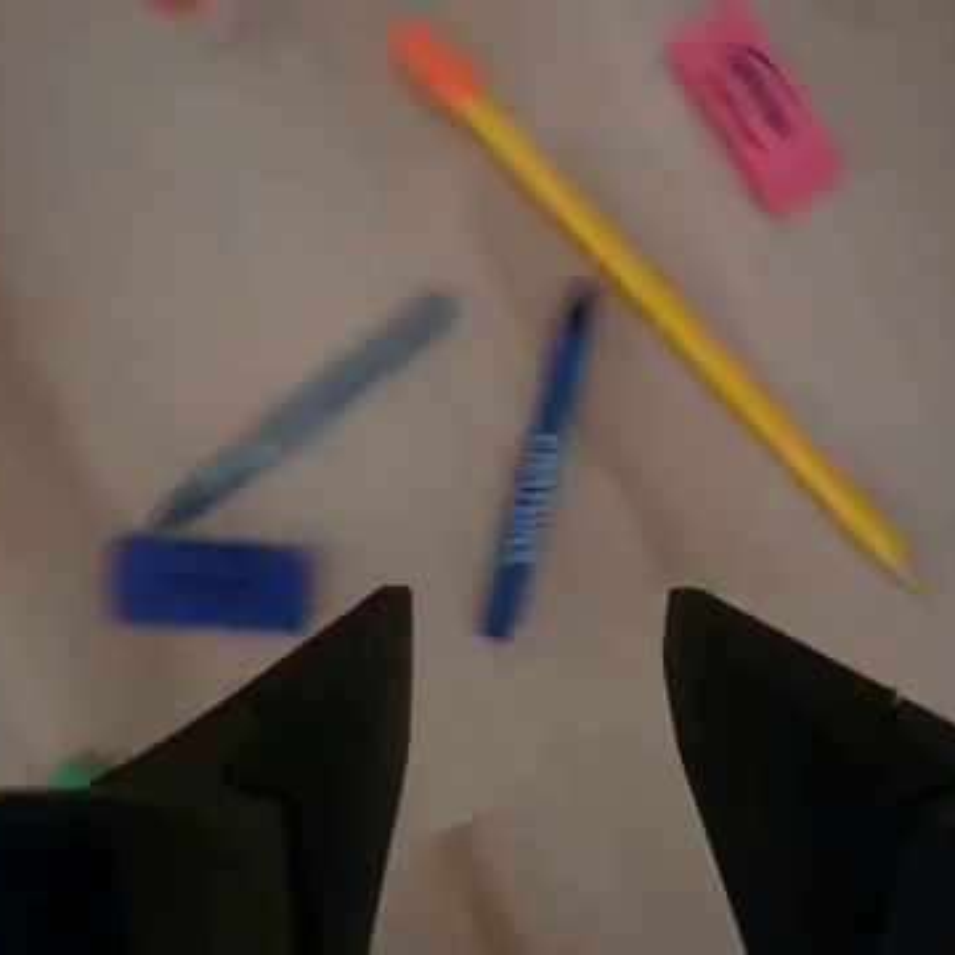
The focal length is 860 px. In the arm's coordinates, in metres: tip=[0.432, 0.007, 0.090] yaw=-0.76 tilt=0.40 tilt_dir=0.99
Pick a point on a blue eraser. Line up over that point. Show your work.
Blue eraser: pixel (210, 584)
Spot straight below the gripper: (552, 582)
Offset right in the image ≈ -0.081 m
Offset up in the image ≈ 0.001 m
Image right, in the arm's axes = (cos(yaw), sin(yaw)) = (cos(-0.76), sin(-0.76)) = (0.725, -0.689)
Image up, in the arm's axes = (-sin(yaw), cos(yaw)) = (0.689, 0.725)
Move = offset right * image right + offset up * image up = -0.081 * (0.725, -0.689) + 0.001 * (0.689, 0.725) = (-0.058, 0.057) m
New position = tip + move = (0.432, 0.007) + (-0.058, 0.057) = (0.374, 0.064) m
Length of the move = sqrt((-0.058)^2 + 0.057^2) = 0.081 m
Lined up to begin with (within 0.02 m)? 0.081 >= 0.02, so no
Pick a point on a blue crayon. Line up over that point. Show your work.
Blue crayon: pixel (534, 500)
Spot straight below the gripper: (552, 582)
Offset right in the image ≈ -0.004 m
Offset up in the image ≈ 0.020 m
Image right, in the arm's axes = (cos(yaw), sin(yaw)) = (cos(-0.76), sin(-0.76)) = (0.725, -0.689)
Image up, in the arm's axes = (-sin(yaw), cos(yaw)) = (0.689, 0.725)
Move = offset right * image right + offset up * image up = -0.004 * (0.725, -0.689) + 0.020 * (0.689, 0.725) = (0.011, 0.017) m
New position = tip + move = (0.432, 0.007) + (0.011, 0.017) = (0.443, 0.024) m
Length of the move = sqrt(0.011^2 + 0.017^2) = 0.02025 m
Lined up to begin with (within 0.02 m)? 0.02025 >= 0.02, so no
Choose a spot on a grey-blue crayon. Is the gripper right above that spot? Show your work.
Grey-blue crayon: pixel (298, 415)
Spot straight below the gripper: (552, 582)
Offset right in the image ≈ -0.060 m
Offset up in the image ≈ 0.041 m
Image right, in the arm's axes = (cos(yaw), sin(yaw)) = (cos(-0.76), sin(-0.76)) = (0.725, -0.689)
Image up, in the arm's axes = (-sin(yaw), cos(yaw)) = (0.689, 0.725)
Move = offset right * image right + offset up * image up = -0.060 * (0.725, -0.689) + 0.041 * (0.689, 0.725) = (-0.015, 0.071) m
New position = tip + move = (0.432, 0.007) + (-0.015, 0.071) = (0.417, 0.078) m
Length of the move = sqrt((-0.015)^2 + 0.071^2) = 0.073 m
Lined up (within 0.02 m)? 0.073 >= 0.02, so no
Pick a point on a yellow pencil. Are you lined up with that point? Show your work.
Yellow pencil: pixel (645, 293)
Spot straight below the gripper: (552, 582)
Offset right in the image ≈ 0.023 m
Offset up in the image ≈ 0.069 m
Image right, in the arm's axes = (cos(yaw), sin(yaw)) = (cos(-0.76), sin(-0.76)) = (0.725, -0.689)
Image up, in the arm's axes = (-sin(yaw), cos(yaw)) = (0.689, 0.725)
Move = offset right * image right + offset up * image up = 0.023 * (0.725, -0.689) + 0.069 * (0.689, 0.725) = (0.064, 0.034) m
New position = tip + move = (0.432, 0.007) + (0.064, 0.034) = (0.496, 0.041) m
Length of the move = sqrt(0.064^2 + 0.034^2) = 0.072 m
Lined up (within 0.02 m)? 0.072 >= 0.02, so no
